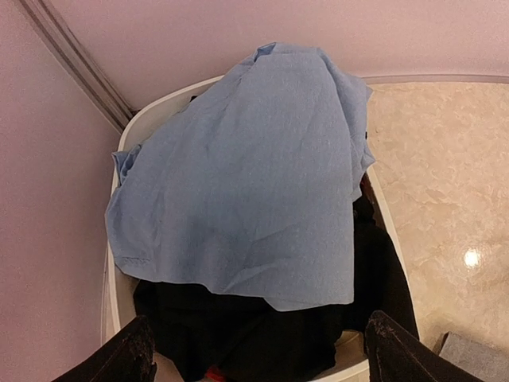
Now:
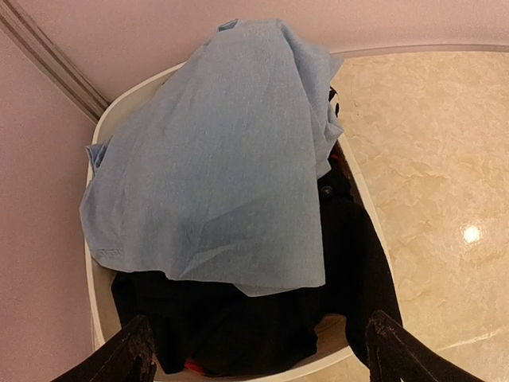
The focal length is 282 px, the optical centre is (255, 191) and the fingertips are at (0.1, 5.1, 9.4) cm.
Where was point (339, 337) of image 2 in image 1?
[355, 352]
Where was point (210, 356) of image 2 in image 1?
[235, 366]
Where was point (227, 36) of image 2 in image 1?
[271, 61]
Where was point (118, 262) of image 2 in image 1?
[143, 271]
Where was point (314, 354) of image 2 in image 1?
[332, 367]
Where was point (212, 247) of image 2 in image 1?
[257, 265]
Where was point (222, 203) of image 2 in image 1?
[269, 224]
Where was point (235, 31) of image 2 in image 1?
[279, 57]
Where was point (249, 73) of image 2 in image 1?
[294, 101]
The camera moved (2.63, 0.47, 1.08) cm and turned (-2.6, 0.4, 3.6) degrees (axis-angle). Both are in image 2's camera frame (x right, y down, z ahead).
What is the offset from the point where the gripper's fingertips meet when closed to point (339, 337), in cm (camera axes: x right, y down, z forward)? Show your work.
In image 1: (355, 352)
Lens distortion: too large to triangulate
Depth: about 20.0 cm
Right of the camera: about 6.8 cm
Down from the camera: about 11.8 cm
From the fingertips = (right, down, depth) - fingertips = (6.8, 11.8, 20.0) - (0.1, 5.1, 9.4) = (6.7, 6.7, 10.6) cm
Would the fingertips close on that exact spot? no
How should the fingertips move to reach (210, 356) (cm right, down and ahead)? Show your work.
In image 1: (235, 366)
Lens distortion: too large to triangulate
Depth: about 19.0 cm
Right of the camera: about -3.5 cm
Down from the camera: about 12.7 cm
From the fingertips = (right, down, depth) - fingertips = (-3.5, 12.7, 19.0) - (0.1, 5.1, 9.4) = (-3.6, 7.6, 9.6) cm
Would the fingertips close on that exact spot? no
